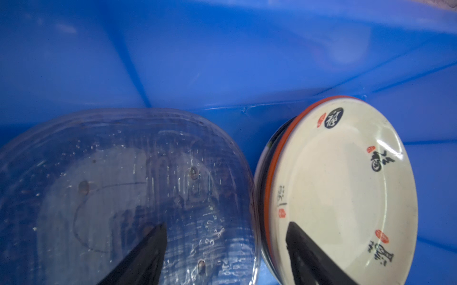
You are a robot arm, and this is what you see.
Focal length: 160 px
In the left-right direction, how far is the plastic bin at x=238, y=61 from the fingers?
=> Right: 0.5 cm
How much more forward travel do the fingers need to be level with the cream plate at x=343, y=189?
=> Around 4.3 cm
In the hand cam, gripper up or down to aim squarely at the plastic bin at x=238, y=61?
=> Up
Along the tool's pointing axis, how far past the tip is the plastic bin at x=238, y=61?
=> Around 1.5 cm
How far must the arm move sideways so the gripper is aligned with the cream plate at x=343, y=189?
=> Right: 10.1 cm
